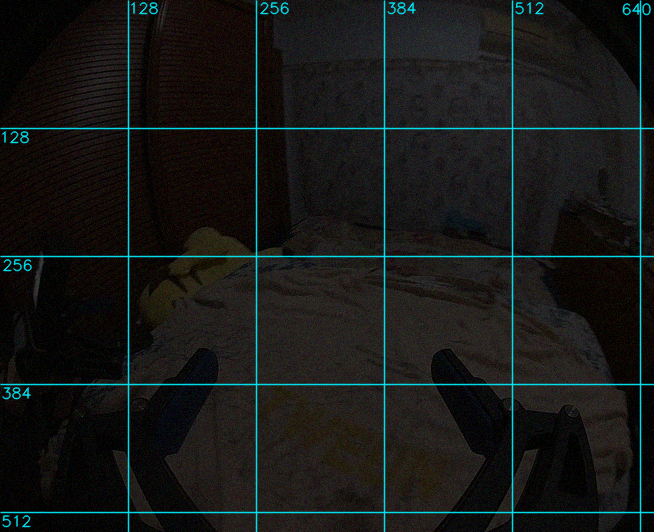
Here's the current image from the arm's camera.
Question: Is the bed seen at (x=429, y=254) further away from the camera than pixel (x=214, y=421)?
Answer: yes

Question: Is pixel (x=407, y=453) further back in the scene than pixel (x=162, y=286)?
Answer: no

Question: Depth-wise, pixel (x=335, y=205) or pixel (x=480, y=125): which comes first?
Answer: pixel (x=480, y=125)

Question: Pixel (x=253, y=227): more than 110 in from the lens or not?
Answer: no

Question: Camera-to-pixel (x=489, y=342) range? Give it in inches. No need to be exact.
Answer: about 10 in

